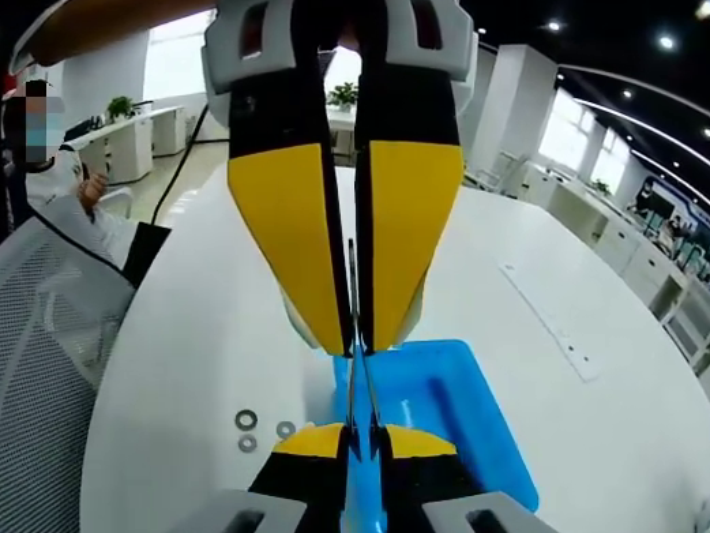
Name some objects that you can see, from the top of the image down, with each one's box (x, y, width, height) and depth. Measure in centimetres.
green potted plant: [328, 82, 30, 30]; 265.3 cm
white plastic strip: [500, 263, 100, 120]; 33.8 cm
metal washer: [234, 409, 24, 23]; 20.6 cm
metal washer: [277, 421, 20, 18]; 20.9 cm
metal washer: [238, 433, 20, 20]; 19.1 cm

